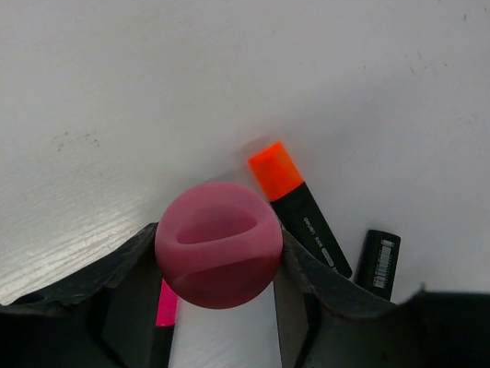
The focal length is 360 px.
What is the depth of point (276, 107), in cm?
25.0
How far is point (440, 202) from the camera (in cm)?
26.7
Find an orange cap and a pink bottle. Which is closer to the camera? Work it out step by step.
Orange cap: pixel (273, 167), depth ≈ 23.2 cm
Pink bottle: pixel (219, 234), depth ≈ 12.5 cm
Depths: 12.5 < 23.2
Closer to the camera: pink bottle
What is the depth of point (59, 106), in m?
0.23
